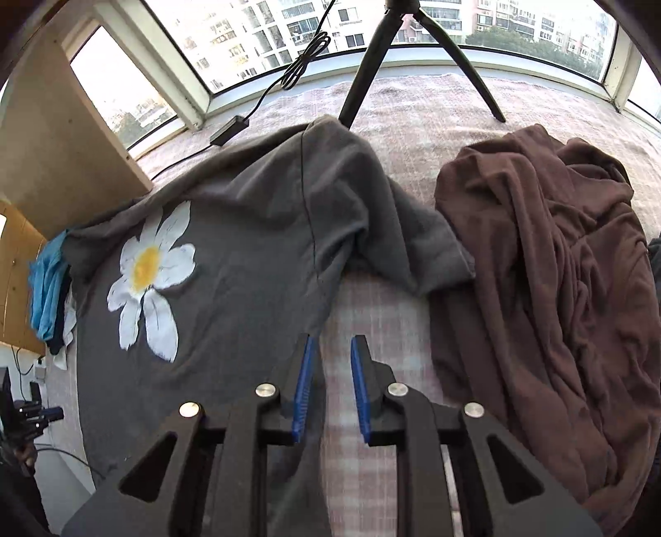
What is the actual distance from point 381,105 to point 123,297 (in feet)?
1.390

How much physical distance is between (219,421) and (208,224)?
0.237 metres

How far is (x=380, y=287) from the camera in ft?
0.627

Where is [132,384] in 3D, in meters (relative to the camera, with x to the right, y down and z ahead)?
(-0.243, 0.134, 0.221)

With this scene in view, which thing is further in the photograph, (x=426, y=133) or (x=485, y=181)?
(x=426, y=133)

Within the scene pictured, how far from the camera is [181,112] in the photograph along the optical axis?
313mm

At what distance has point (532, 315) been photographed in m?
0.128

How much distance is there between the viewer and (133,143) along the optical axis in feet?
1.303

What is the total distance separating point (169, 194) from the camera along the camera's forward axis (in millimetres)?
280

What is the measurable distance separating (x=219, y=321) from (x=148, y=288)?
13.3cm

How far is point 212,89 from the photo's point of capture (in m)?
0.330

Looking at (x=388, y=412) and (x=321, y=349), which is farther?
(x=321, y=349)

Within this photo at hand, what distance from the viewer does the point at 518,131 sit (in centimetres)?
18.7

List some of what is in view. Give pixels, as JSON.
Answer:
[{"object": "plain brown garment", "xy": [549, 289]}]

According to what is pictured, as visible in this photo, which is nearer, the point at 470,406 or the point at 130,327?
the point at 470,406

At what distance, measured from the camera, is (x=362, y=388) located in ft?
0.263

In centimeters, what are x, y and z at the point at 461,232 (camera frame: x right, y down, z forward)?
(9.3, -3.0, 16.1)

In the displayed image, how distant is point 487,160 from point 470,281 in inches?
4.21
